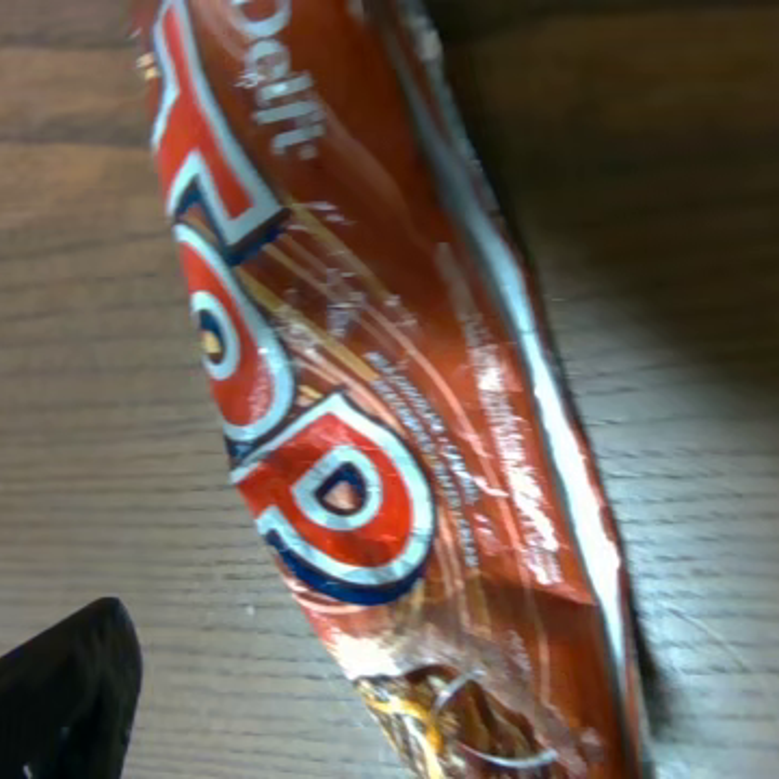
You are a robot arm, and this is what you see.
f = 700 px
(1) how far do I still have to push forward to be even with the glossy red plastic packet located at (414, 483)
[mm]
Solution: 15 mm.
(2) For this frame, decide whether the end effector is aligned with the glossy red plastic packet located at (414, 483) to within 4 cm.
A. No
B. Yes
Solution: B
